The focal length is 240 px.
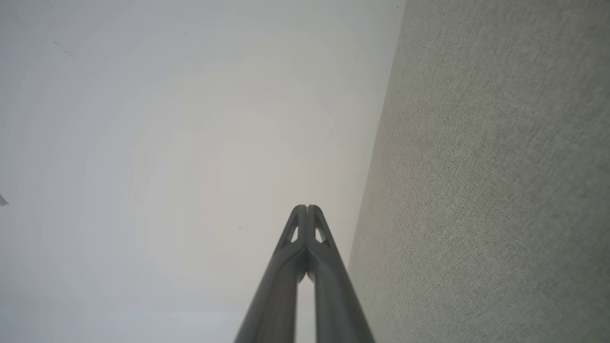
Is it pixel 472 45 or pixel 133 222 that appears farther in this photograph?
pixel 133 222

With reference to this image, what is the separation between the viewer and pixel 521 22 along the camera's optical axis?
123 mm

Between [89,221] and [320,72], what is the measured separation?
27.62 inches

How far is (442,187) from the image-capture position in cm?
19.2

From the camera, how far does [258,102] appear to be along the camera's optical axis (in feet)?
1.680

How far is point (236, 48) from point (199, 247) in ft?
1.741

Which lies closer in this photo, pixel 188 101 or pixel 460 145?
pixel 460 145

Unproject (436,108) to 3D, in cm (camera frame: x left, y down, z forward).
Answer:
(-11.5, -5.5, 20.3)

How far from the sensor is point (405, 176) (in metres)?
0.258

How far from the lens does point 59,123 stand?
49.3 cm

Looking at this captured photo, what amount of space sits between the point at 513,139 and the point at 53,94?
0.740 m

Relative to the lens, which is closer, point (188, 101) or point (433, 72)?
point (433, 72)

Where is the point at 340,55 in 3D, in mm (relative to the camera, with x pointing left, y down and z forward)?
(-74, -240, 483)

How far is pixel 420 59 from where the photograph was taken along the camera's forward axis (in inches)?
9.27

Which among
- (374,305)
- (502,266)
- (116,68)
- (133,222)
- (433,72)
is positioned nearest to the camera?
(502,266)

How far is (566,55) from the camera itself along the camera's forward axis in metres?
0.102

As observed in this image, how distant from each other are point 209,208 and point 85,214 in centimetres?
32.5

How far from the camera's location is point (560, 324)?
106 millimetres

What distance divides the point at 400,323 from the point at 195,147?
0.511 metres

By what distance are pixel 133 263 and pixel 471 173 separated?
840 mm

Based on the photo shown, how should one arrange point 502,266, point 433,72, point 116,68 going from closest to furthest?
point 502,266 → point 433,72 → point 116,68

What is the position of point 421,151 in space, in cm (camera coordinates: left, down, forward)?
(-11.2, -1.9, 22.4)

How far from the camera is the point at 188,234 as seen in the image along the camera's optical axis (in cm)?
64.5
